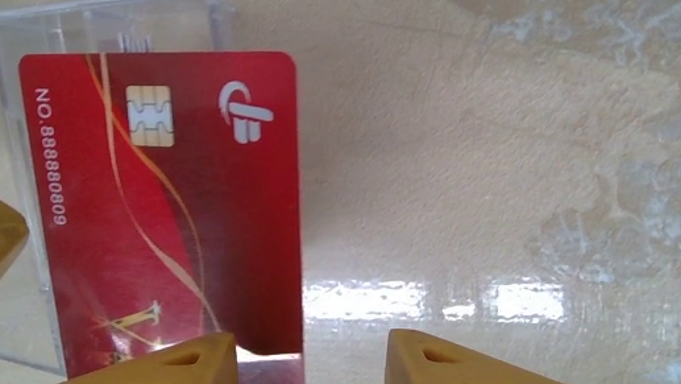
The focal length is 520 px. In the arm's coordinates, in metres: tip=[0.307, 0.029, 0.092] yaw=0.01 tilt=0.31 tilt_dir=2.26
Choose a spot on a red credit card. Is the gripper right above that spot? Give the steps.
Red credit card: at (163, 153)
Spot straight below the gripper: (364, 213)
Gap right in the picture: about -0.029 m
Gap up in the picture: about 0.035 m
Picture right, in the arm's axes = (cos(yaw), sin(yaw)) = (cos(0.01), sin(0.01)) = (1.000, 0.010)
Picture up, in the arm's axes = (-sin(yaw), cos(yaw)) = (-0.010, 1.000)
Move = gap right * picture right + gap up * picture up = -0.029 * (1.000, 0.010) + 0.035 * (-0.010, 1.000) = (-0.029, 0.035) m
New position = tip + move = (0.307, 0.029) + (-0.029, 0.035) = (0.278, 0.064) m
Length of the move = sqrt((-0.029)^2 + 0.035^2) = 0.045 m
Lined up (within 0.02 m)? 0.045 >= 0.02, so no
